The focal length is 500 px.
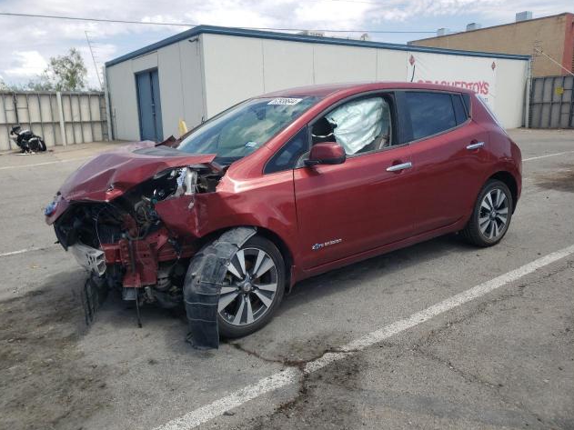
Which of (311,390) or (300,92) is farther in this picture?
(300,92)

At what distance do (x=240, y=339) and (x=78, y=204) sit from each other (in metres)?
1.55

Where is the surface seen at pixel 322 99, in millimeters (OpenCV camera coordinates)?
(289, -942, 4096)

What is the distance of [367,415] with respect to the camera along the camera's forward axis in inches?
104

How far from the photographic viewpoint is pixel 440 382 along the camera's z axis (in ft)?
9.61

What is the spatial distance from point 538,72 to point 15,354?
3485 cm

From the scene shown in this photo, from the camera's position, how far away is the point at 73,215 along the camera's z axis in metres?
3.91

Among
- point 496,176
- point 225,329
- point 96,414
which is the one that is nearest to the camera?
point 96,414

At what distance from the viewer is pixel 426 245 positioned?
5.56 metres

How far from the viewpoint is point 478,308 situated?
391 cm

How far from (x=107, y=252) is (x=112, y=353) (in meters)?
0.69

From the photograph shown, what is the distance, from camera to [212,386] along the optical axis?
2.97m

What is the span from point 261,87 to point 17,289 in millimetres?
13486

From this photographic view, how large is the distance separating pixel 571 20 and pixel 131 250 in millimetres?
34133

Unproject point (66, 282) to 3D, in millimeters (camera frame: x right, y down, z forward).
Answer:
(-2119, 648, 4842)

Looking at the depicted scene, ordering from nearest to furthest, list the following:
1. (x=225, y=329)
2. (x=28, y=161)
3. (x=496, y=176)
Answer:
(x=225, y=329), (x=496, y=176), (x=28, y=161)

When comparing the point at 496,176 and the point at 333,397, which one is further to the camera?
the point at 496,176

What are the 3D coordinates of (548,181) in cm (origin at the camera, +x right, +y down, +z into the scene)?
(502, -65, 964)

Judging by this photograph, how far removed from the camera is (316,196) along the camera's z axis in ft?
12.5

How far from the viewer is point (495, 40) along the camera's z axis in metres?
33.4

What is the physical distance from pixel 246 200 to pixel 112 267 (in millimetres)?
1112

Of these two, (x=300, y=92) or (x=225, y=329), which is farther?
(x=300, y=92)

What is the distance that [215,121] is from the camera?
16.0 feet
